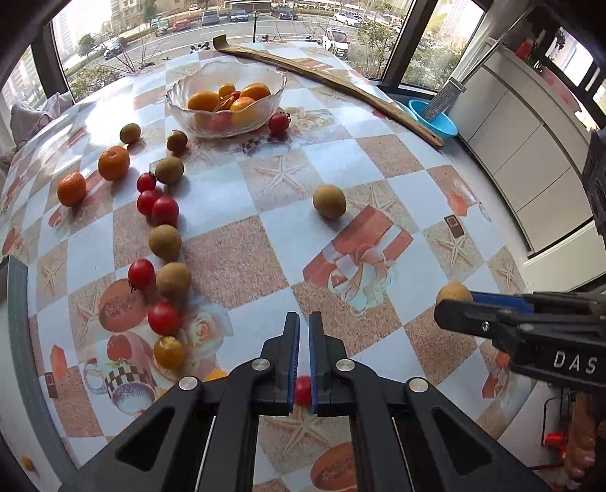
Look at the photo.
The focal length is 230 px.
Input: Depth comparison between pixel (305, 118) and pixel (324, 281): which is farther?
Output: pixel (305, 118)
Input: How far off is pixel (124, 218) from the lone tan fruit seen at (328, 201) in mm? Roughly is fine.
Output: 181 mm
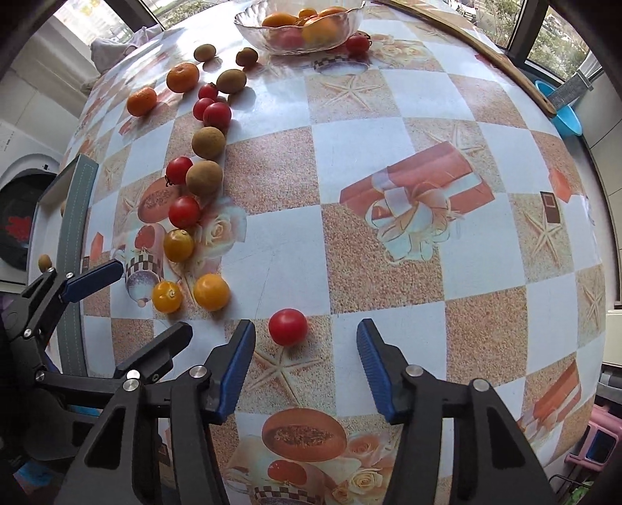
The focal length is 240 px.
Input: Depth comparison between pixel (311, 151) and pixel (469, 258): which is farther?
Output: pixel (311, 151)
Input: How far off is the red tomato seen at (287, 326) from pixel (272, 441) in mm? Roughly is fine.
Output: 83 mm
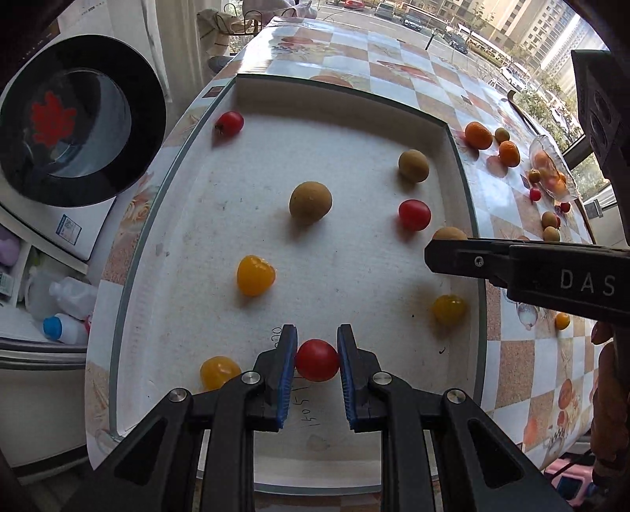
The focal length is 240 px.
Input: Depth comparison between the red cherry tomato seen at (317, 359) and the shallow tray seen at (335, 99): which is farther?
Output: the shallow tray
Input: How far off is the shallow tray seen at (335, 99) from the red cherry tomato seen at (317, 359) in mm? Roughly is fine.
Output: 213 mm
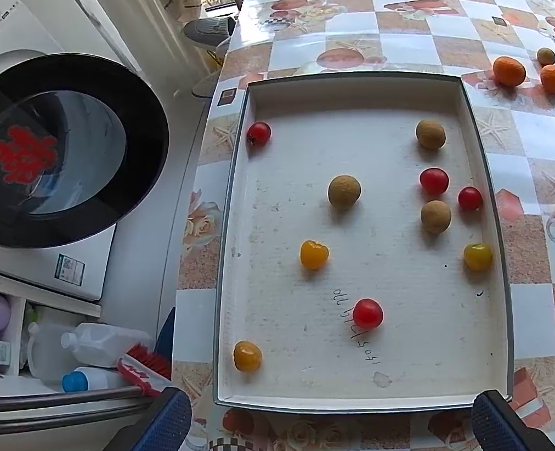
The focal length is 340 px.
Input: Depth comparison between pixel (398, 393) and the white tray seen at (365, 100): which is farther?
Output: the white tray seen at (365, 100)
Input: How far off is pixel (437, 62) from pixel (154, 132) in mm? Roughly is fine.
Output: 499 mm
